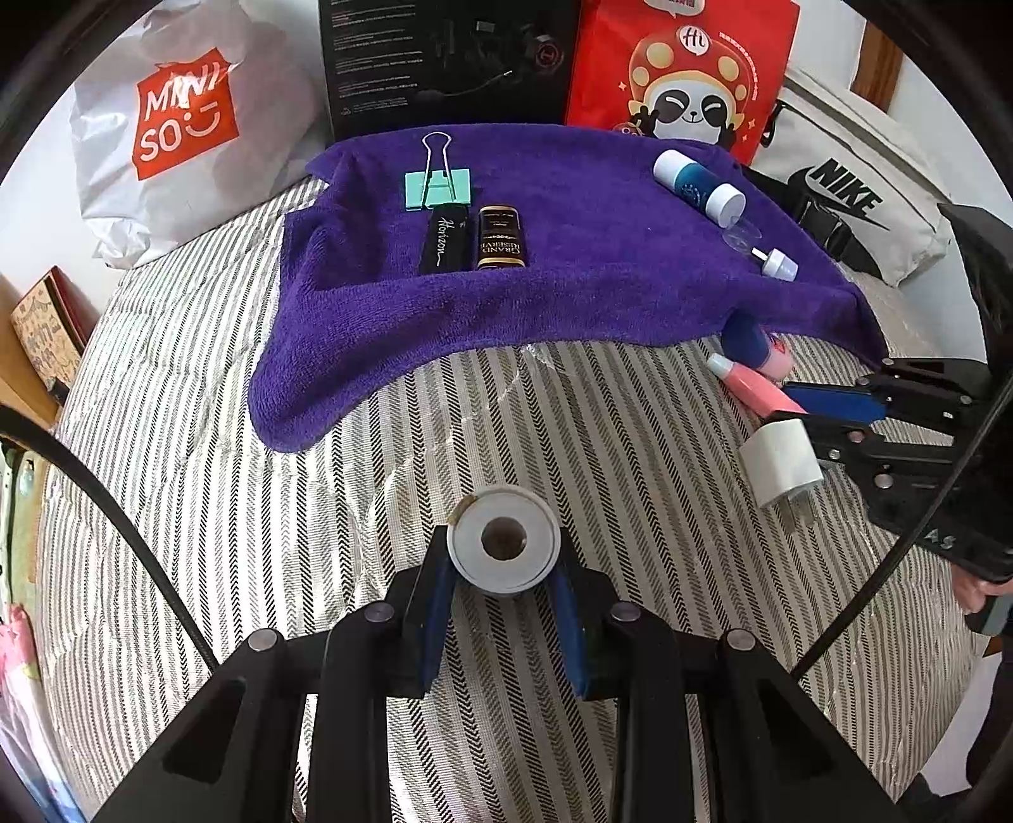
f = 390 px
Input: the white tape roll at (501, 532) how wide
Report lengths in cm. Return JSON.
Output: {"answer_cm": 3.0}
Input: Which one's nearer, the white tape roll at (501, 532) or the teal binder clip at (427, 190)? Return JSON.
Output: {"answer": "white tape roll"}
